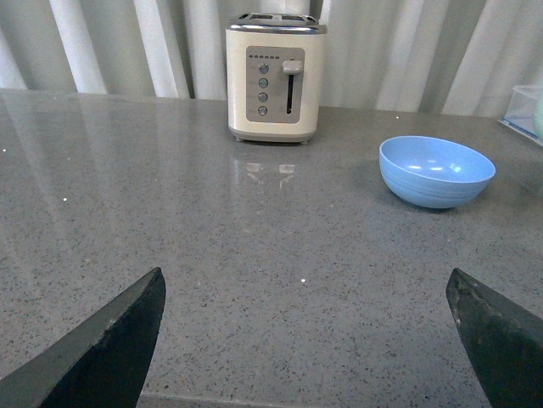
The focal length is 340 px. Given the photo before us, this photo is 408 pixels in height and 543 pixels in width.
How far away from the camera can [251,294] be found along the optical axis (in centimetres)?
28.8

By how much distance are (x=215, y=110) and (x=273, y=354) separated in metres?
0.591

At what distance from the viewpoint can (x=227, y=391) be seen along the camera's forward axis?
8.54 inches

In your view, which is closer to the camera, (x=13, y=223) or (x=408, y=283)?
(x=408, y=283)

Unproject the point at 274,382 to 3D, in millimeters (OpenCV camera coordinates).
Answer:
(2, 115, 223)

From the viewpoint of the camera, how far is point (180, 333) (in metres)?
0.252

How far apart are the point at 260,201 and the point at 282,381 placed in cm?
23.3

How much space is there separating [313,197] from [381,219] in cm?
8.7

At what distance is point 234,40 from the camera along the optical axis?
0.481m

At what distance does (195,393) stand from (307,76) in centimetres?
43.6

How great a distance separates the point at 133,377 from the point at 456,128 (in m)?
0.774

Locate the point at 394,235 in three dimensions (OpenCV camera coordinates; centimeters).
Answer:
(13.5, 2.9, 36.8)

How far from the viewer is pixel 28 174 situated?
1.488 feet

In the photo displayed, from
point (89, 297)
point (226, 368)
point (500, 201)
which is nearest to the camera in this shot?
point (226, 368)

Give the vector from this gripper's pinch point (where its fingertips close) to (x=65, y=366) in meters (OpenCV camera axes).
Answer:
(-0.047, 0.008, -0.039)

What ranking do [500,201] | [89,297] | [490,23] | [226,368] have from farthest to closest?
[490,23]
[500,201]
[89,297]
[226,368]

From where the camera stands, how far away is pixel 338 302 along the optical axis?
0.933 feet

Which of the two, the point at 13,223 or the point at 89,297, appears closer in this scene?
the point at 89,297

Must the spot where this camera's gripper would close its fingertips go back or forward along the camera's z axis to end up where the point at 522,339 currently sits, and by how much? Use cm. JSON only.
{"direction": "back", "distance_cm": 2.8}

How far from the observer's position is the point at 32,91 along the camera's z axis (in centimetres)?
80.0

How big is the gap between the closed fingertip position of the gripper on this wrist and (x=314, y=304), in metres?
0.191

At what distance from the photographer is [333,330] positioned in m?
0.261

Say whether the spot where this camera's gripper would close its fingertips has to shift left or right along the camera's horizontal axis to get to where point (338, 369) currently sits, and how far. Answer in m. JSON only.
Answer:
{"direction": "right", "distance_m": 0.038}

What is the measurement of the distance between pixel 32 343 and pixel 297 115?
436mm

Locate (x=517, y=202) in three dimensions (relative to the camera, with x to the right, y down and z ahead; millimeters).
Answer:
(323, -8, 440)

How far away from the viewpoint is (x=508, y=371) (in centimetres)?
7.8

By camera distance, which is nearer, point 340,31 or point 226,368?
point 226,368
